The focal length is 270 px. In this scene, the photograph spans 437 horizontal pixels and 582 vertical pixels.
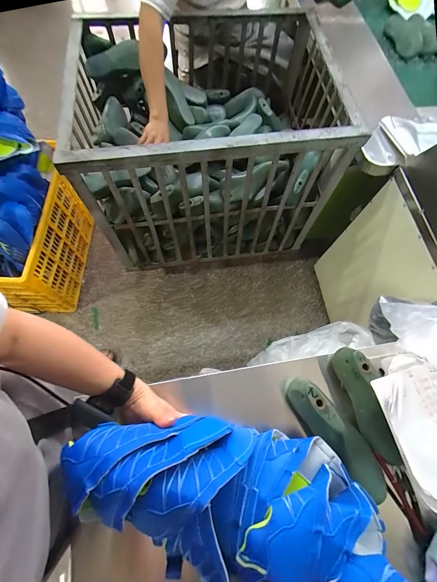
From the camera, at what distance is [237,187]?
846 mm

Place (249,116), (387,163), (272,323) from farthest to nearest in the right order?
(272,323), (249,116), (387,163)

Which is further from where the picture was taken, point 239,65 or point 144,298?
point 144,298

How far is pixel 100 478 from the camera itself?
0.312 metres

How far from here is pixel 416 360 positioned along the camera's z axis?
445mm

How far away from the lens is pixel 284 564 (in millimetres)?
303

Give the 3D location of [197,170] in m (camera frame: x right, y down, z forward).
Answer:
(-0.073, -0.413, 0.908)

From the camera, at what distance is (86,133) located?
34.71 inches

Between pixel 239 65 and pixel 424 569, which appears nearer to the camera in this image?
pixel 424 569

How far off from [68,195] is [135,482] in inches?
49.97

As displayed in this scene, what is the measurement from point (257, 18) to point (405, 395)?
3.978ft

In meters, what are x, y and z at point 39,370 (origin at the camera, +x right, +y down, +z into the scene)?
(-0.238, 0.105, 0.356)

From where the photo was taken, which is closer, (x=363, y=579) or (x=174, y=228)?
(x=363, y=579)

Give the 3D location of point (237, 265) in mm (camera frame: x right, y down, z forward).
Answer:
(106, -138, 1453)

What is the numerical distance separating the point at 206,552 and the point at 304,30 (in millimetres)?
1390

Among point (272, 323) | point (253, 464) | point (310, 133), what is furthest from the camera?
point (272, 323)

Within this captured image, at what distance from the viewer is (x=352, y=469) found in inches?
17.78

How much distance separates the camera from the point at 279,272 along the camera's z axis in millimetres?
1464

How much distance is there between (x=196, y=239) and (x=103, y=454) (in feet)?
2.744

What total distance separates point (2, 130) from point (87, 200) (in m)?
0.612

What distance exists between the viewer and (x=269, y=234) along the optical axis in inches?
43.80

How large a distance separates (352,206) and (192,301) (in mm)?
878

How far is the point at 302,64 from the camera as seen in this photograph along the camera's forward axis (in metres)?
0.997
